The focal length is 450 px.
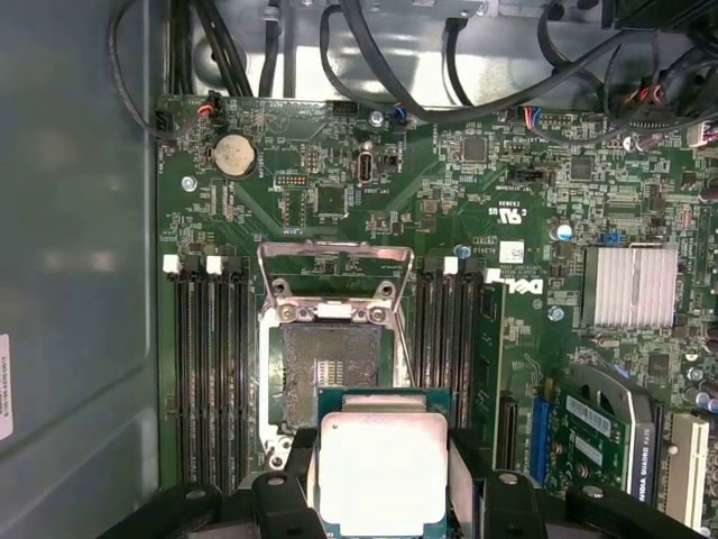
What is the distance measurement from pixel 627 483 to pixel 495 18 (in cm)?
23.5

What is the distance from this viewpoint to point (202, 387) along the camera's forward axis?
233mm

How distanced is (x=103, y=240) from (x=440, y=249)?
0.158 metres

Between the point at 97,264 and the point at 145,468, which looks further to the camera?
the point at 145,468

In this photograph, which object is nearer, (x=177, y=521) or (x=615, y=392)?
(x=177, y=521)

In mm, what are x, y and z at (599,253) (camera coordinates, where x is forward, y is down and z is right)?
(228, -12, 125)

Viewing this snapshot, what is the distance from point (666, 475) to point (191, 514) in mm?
268

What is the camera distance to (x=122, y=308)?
7.76 inches

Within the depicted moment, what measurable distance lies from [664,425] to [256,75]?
0.300 meters

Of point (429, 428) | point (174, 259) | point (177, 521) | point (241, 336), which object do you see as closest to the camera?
point (177, 521)

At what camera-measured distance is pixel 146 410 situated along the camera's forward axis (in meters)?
0.224

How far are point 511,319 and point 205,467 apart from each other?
0.182 m

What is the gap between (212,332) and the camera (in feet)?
0.757

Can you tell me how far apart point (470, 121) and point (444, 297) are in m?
0.092

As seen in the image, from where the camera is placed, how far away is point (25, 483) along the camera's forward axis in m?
0.136

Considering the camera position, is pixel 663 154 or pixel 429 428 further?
pixel 663 154

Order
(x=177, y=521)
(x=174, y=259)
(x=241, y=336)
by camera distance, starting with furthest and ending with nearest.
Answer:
(x=241, y=336)
(x=174, y=259)
(x=177, y=521)

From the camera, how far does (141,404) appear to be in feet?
0.719

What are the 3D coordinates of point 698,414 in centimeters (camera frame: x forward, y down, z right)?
(24.8, 7.8, 19.2)

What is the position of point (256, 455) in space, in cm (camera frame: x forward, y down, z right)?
(23.8, 9.6, -5.4)

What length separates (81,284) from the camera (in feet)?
0.538

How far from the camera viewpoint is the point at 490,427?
0.215 meters

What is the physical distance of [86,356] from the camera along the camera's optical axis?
16.9cm
